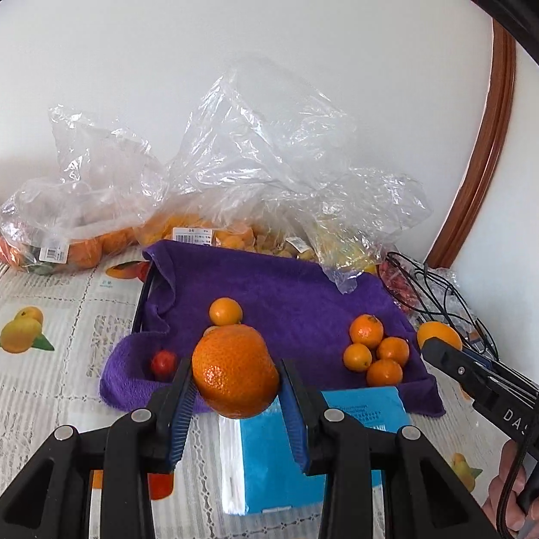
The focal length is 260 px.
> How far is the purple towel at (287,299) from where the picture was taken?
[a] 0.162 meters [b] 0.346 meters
b
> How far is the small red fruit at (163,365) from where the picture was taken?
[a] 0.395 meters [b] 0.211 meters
b
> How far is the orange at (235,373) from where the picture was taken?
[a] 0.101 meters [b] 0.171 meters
a
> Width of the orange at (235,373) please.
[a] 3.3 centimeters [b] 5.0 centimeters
a
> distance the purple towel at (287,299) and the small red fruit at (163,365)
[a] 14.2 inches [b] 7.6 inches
b
